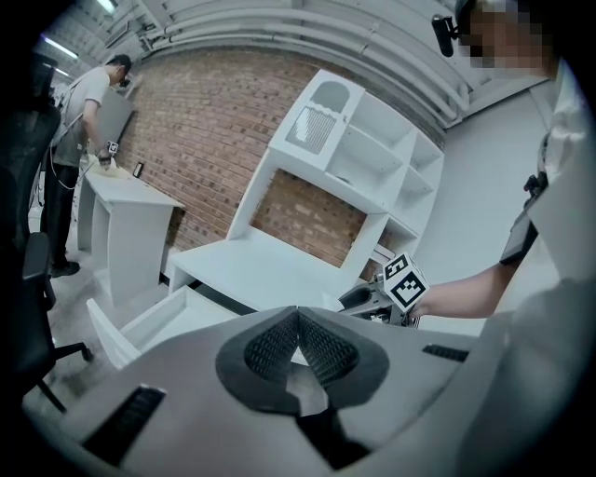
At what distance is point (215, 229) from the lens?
3.194 feet

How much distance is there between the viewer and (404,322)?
22.4 centimetres

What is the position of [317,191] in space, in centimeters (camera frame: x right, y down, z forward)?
(14.3, -32.6, 94.8)

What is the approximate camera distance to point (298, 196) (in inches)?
37.35

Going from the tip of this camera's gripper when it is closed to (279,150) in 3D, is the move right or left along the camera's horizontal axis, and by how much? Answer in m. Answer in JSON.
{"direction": "left", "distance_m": 0.088}

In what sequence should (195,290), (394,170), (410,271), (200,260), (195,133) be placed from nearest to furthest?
1. (410,271)
2. (200,260)
3. (195,290)
4. (394,170)
5. (195,133)

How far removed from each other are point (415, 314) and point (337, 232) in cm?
79.7

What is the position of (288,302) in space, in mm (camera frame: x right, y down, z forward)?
(-26, 204, 422)

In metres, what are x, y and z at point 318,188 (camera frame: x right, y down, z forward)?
(0.150, -0.346, 0.945)

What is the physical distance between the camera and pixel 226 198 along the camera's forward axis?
945 millimetres

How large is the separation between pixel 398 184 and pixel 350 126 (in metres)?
0.412

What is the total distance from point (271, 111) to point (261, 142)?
28.7cm

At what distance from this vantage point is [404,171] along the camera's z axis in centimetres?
63.9

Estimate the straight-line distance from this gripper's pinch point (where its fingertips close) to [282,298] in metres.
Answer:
0.352

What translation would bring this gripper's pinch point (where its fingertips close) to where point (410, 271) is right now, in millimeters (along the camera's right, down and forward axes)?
(184, 3, 87)

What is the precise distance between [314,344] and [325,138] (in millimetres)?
781

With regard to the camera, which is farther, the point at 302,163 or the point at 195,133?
the point at 195,133

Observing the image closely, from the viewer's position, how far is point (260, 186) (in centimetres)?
76.6

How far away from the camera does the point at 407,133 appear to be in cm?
67.1

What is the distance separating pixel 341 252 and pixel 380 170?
64.8cm

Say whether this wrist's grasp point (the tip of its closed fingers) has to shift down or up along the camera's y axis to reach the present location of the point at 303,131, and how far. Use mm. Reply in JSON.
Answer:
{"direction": "up", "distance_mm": 582}

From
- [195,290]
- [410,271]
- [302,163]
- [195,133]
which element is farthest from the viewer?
[195,133]

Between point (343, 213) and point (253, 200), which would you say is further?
point (343, 213)

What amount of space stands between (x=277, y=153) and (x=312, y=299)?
698 mm

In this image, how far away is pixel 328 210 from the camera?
0.965 meters

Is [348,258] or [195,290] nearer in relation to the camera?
[195,290]

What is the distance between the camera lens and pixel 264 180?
0.768 meters
